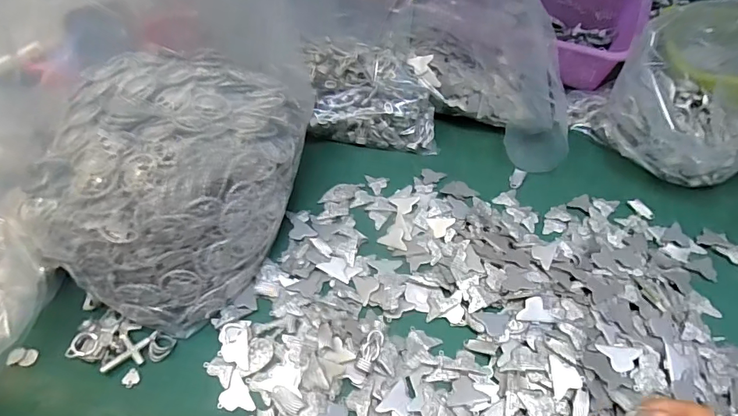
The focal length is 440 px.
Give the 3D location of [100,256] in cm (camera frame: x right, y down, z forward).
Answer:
(-21.4, 3.8, 35.4)

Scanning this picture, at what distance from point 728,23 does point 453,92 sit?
28.2cm

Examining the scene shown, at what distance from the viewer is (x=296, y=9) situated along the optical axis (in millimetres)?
585

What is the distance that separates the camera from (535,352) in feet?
1.280

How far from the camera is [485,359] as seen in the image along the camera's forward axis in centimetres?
39.4

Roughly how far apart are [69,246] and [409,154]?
38.1 centimetres

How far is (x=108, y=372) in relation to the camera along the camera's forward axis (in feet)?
1.282

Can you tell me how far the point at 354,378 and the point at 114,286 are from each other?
21.9 cm

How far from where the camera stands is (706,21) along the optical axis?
455mm

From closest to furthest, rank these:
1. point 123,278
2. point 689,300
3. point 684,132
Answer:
point 123,278
point 689,300
point 684,132

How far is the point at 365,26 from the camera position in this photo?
0.585 metres

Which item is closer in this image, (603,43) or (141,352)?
(141,352)

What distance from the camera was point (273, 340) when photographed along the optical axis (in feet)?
1.339

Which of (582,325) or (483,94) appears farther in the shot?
(483,94)

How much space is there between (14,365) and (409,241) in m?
0.382

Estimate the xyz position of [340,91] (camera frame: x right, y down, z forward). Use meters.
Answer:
(-0.037, -0.151, 0.579)

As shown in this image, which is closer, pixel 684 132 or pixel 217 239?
pixel 217 239

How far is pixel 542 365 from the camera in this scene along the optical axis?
0.376 meters

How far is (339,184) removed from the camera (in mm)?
538

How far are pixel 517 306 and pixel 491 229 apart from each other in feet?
0.303

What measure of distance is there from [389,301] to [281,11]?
40.8cm

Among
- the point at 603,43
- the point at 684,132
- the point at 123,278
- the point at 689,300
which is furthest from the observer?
the point at 603,43

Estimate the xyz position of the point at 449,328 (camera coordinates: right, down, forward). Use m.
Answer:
(0.076, 0.113, 0.417)
